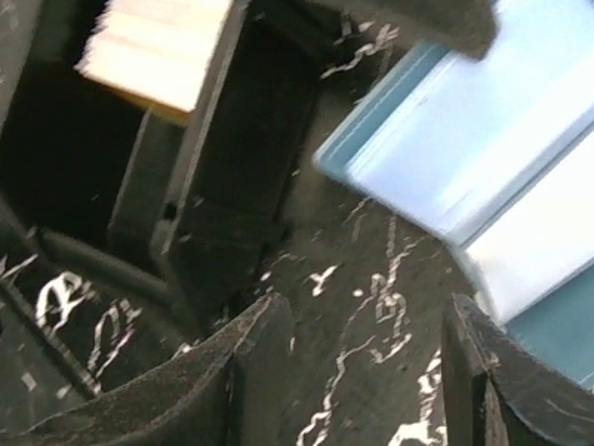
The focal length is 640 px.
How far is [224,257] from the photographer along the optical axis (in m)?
0.286

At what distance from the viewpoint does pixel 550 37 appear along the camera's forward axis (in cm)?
19.9

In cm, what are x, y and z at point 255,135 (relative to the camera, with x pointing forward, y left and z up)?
(28.3, 1.7, 3.7)

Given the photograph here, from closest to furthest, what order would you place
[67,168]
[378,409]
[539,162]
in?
[539,162], [378,409], [67,168]

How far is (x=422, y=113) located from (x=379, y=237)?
93mm

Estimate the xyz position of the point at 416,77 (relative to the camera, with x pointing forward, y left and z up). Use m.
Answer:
(0.205, -0.039, 0.047)

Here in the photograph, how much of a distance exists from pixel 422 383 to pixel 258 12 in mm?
167

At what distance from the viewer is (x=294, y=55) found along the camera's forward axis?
0.290 metres

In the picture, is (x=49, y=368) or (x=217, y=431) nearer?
(x=217, y=431)

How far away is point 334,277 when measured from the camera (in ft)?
0.994

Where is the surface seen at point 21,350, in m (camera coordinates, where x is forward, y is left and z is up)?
(0.407, 0.161, -0.076)

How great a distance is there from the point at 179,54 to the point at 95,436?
24.2cm

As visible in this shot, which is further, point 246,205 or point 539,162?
point 246,205

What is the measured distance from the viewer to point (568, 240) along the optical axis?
0.226m

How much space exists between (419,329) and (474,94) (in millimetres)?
115

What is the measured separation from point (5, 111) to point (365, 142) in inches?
7.07

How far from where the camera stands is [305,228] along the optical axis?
31.4cm

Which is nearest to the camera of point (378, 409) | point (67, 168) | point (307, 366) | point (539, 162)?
point (539, 162)

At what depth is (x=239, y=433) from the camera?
0.101 meters

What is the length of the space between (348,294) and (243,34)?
0.123 m

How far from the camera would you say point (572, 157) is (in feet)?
0.742

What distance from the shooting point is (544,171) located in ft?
0.757
